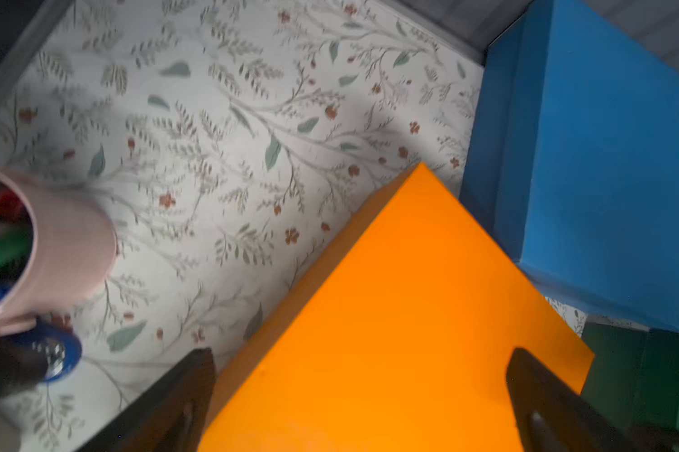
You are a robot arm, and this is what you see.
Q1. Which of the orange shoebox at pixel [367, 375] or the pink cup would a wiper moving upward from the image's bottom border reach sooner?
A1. the orange shoebox

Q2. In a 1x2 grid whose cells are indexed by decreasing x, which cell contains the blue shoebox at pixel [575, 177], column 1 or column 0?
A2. column 0

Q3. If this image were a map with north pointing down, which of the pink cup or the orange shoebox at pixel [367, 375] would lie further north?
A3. the orange shoebox

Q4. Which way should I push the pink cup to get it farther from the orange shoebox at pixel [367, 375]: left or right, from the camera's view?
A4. left

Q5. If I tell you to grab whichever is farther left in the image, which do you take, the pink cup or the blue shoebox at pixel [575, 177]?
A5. the pink cup

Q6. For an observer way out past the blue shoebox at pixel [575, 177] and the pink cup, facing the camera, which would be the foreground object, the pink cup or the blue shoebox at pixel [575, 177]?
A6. the blue shoebox

